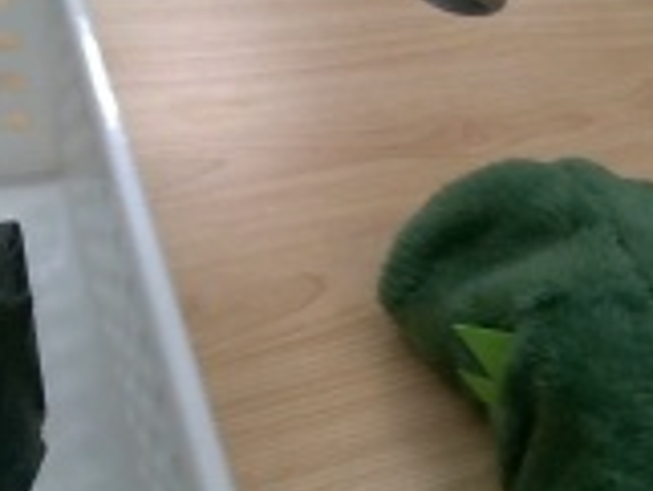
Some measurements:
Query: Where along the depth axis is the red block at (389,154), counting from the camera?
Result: This image doesn't seem to have a red block in it.
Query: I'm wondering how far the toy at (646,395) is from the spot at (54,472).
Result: roughly 15.4 cm
